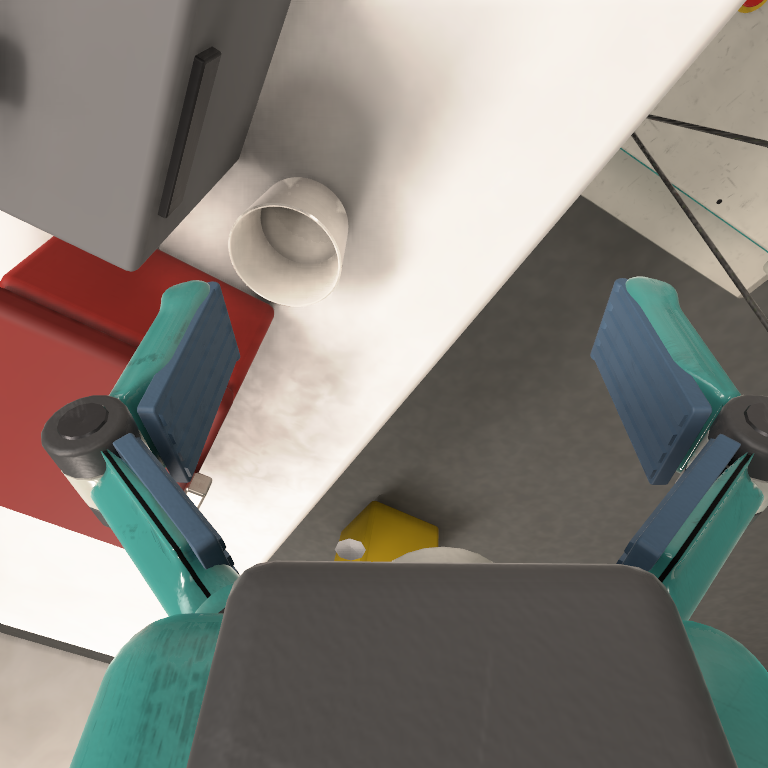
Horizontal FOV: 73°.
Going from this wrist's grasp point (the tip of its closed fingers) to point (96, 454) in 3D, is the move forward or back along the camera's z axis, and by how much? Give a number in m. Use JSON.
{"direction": "back", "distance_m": 0.045}

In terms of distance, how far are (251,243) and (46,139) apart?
0.533ft

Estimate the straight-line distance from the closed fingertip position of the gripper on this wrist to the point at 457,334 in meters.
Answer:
0.298

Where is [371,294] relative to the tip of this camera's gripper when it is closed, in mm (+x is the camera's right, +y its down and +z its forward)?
(-18, -53, 272)

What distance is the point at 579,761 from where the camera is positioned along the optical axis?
0.028 metres

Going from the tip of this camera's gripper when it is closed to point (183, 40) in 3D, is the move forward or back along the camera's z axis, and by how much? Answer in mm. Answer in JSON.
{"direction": "forward", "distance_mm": 37}

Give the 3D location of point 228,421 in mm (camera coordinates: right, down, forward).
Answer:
(-161, 39, 535)

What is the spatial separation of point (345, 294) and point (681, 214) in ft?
2.673

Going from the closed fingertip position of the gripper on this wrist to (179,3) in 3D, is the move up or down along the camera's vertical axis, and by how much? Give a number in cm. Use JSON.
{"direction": "up", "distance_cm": 10.3}

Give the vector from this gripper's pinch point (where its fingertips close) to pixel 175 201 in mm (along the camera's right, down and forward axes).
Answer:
(-101, -64, 95)

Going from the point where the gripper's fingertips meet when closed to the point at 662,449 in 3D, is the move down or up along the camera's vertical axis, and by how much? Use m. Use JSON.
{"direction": "down", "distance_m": 0.031}

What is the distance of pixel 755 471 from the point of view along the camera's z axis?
0.089m

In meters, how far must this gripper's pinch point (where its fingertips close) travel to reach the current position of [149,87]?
0.134

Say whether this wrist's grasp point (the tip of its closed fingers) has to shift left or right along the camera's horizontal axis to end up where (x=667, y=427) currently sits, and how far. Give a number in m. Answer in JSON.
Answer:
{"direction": "right", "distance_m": 0.048}

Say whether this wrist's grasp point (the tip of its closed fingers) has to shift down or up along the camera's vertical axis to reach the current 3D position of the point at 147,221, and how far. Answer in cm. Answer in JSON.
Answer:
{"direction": "up", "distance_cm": 5.2}

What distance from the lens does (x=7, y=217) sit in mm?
400

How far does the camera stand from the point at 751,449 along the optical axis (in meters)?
0.087

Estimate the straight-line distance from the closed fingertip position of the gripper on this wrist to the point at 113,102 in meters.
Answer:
0.145

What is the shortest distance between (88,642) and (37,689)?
3361 millimetres

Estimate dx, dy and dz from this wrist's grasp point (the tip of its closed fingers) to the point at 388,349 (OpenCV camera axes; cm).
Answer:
(-0.4, -1.2, 30.8)
